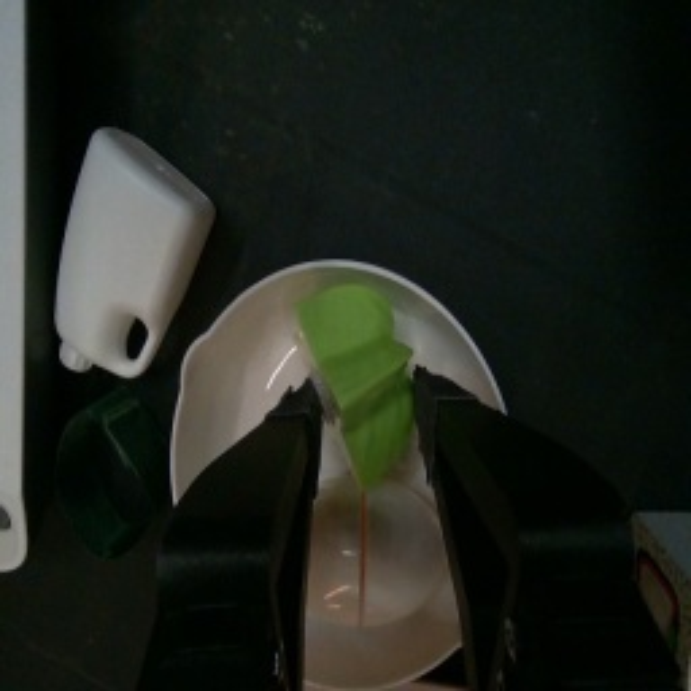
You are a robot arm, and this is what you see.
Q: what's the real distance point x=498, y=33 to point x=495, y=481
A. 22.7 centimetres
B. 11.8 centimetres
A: B. 11.8 centimetres
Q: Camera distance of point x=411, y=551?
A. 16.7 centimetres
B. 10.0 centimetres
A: A. 16.7 centimetres
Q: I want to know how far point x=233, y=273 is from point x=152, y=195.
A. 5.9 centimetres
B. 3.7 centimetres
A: B. 3.7 centimetres
